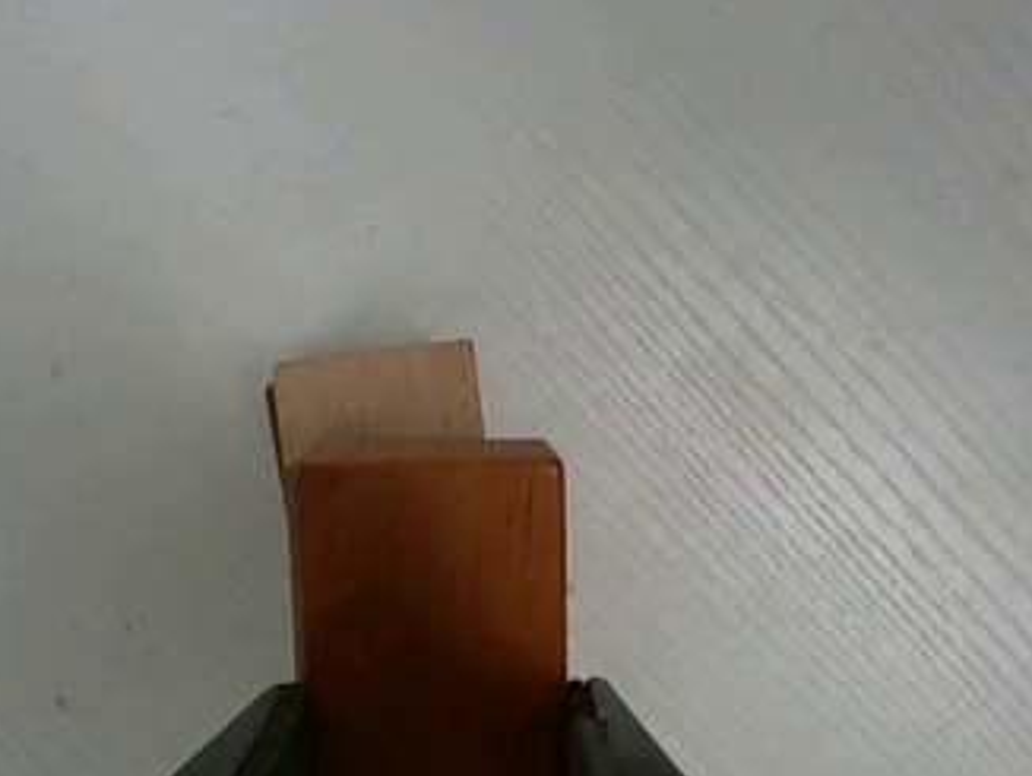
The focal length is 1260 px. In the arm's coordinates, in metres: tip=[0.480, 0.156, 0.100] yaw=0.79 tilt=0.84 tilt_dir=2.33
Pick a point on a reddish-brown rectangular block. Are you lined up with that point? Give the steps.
Reddish-brown rectangular block: at (435, 688)
Going straight down, the gripper lands at: (443, 699)
Error right in the image ≈ -0.001 m
Error up in the image ≈ 0.002 m
Image right, in the arm's axes = (cos(yaw), sin(yaw)) = (cos(0.79), sin(0.79)) = (0.704, 0.710)
Image up, in the arm's axes = (-sin(yaw), cos(yaw)) = (-0.710, 0.704)
Move = error right × image right + error up × image up = -0.001 × (0.704, 0.710) + 0.002 × (-0.710, 0.704) = (-0.002, 0.001) m
New position = tip + move = (0.480, 0.156) + (-0.002, 0.001) = (0.478, 0.157) m
Length of the move = √((-0.002)² + 0.001²) = 0.002 m
Lined up (within 0.02 m)? 0.002 < 0.02, so yes
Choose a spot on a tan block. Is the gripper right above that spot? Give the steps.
Tan block: at (371, 394)
Going straight down, the gripper lands at: (443, 699)
Error right in the image ≈ -0.010 m
Error up in the image ≈ 0.039 m
Image right, in the arm's axes = (cos(yaw), sin(yaw)) = (cos(0.79), sin(0.79)) = (0.704, 0.710)
Image up, in the arm's axes = (-sin(yaw), cos(yaw)) = (-0.710, 0.704)
Move = error right × image right + error up × image up = -0.010 × (0.704, 0.710) + 0.039 × (-0.710, 0.704) = (-0.035, 0.020) m
New position = tip + move = (0.480, 0.156) + (-0.035, 0.020) = (0.445, 0.176) m
Length of the move = √((-0.035)² + 0.020²) = 0.040 m
Lined up (within 0.02 m)? 0.040 ≥ 0.02, so no
